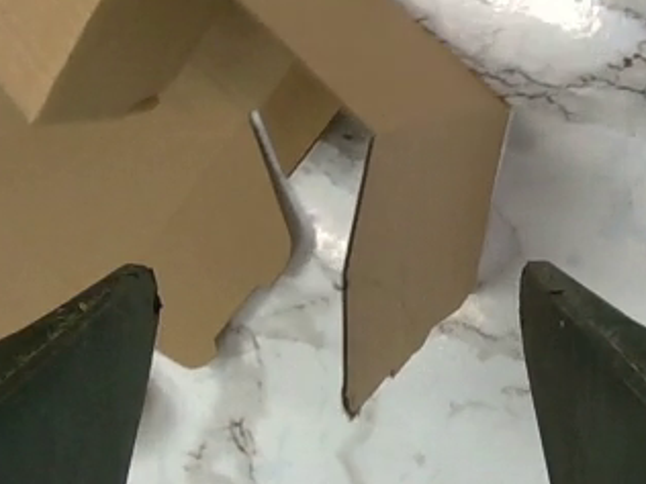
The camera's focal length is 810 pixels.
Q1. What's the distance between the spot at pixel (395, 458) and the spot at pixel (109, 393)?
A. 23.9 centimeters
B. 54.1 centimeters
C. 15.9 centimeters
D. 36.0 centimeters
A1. C.

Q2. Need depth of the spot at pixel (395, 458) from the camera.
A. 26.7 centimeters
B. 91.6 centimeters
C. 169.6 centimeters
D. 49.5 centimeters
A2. A.

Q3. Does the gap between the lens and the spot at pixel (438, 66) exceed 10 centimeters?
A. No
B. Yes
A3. B.

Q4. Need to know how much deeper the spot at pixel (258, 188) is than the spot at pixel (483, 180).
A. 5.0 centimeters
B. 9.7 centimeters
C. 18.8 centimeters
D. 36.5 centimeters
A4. A.

